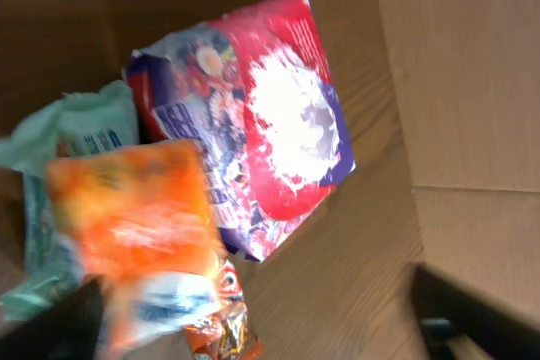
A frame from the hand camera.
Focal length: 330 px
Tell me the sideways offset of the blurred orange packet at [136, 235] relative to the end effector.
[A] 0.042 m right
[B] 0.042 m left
B
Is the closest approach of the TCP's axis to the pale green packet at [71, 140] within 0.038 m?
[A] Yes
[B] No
B
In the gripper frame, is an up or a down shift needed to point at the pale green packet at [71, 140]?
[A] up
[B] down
A
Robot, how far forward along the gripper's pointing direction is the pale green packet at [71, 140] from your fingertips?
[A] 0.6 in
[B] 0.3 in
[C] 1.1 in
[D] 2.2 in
D
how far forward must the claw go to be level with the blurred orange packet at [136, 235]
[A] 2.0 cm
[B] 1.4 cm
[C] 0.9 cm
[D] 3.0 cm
D
